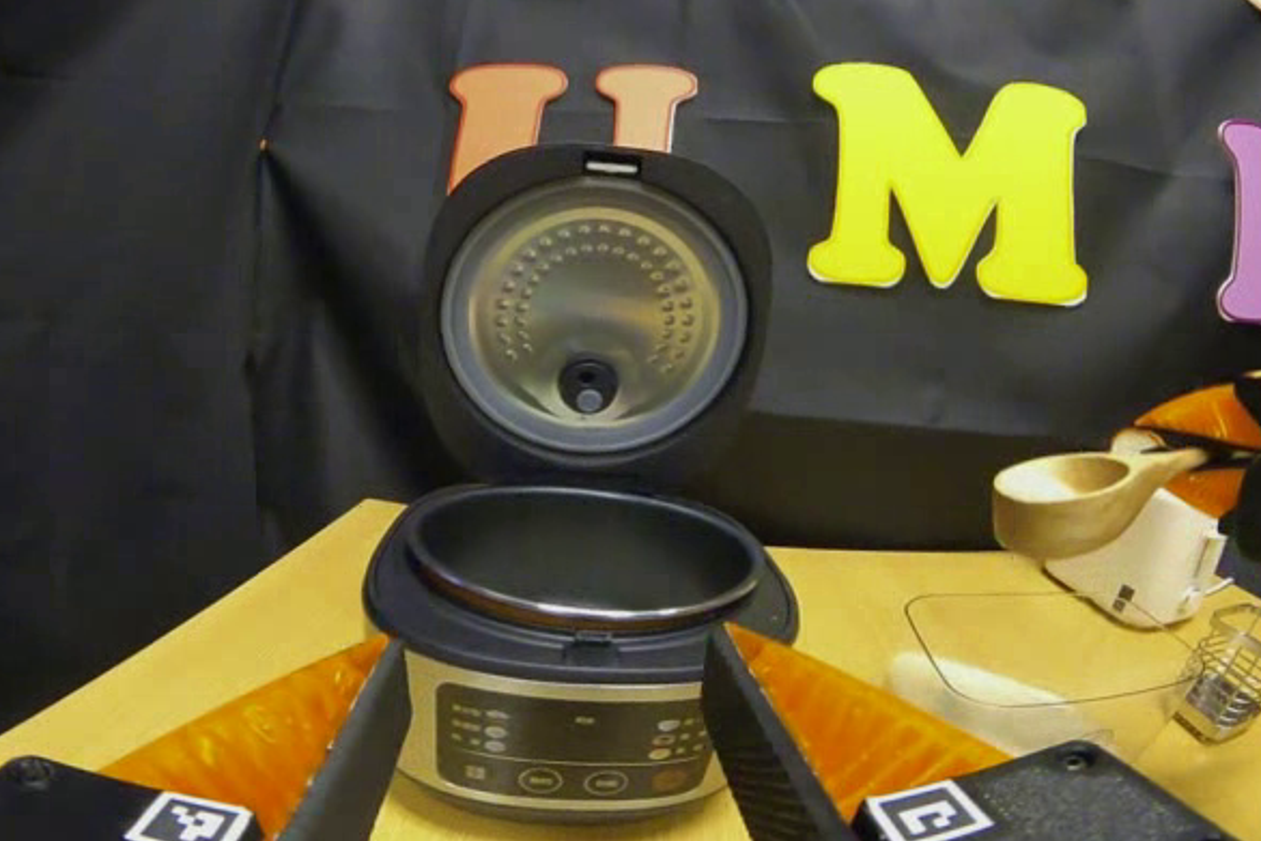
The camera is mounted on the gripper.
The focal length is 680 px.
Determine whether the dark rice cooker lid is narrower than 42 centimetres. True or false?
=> true
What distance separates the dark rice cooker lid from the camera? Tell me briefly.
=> Approximately 40.7 centimetres.
